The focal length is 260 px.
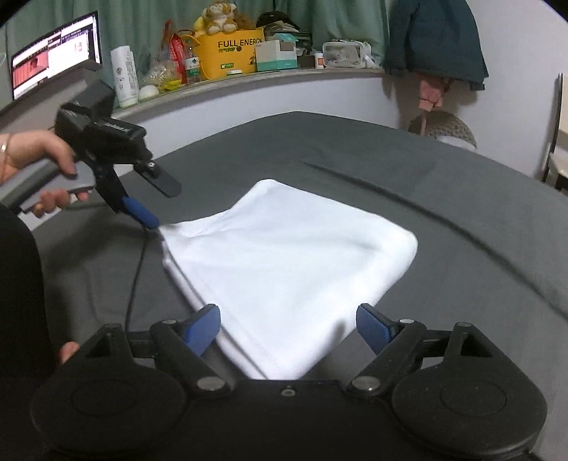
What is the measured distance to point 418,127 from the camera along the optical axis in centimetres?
145.7

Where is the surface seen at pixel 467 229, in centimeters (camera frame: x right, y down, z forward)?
(24.5, -2.4, 31.0)

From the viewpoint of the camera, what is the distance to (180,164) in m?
0.553

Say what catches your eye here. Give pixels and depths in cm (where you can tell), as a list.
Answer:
- thin black cable (136, 273)
- stuffed toy (216, 15)
- pale wall ledge (248, 76): 69.0 cm
- dark teal jacket (432, 38): 84.9 cm
- dark grey bedsheet (443, 198): 37.2 cm
- lit monitor (53, 53)

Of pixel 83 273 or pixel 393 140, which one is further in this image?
pixel 393 140

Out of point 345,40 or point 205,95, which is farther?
point 345,40

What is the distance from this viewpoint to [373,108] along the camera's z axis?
4.162ft

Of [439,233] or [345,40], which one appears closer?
[439,233]

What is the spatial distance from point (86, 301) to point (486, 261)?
50.1 centimetres

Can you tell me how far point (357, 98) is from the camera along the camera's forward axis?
1133 mm

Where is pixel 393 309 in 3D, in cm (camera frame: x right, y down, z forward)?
(9.7, 5.9, 23.3)

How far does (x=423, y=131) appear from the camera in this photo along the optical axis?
53.19 inches

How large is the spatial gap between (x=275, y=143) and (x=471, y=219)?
0.447 m

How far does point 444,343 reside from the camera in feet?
0.265

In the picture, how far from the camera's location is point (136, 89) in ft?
1.710

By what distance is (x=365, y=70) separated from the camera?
3.428 feet
